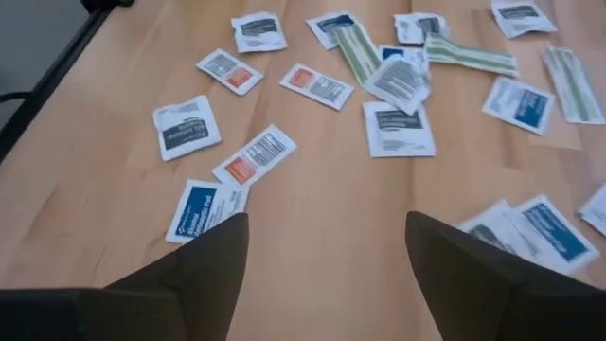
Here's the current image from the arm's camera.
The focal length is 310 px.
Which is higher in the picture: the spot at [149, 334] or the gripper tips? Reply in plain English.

In the picture, the gripper tips appear higher than the spot at [149, 334].

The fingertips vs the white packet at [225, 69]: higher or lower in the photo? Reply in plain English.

The fingertips are lower in the photo.

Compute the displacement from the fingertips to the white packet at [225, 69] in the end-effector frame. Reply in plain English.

3.2 in to the left, 1.8 in up and 8.4 in forward in the gripper frame.

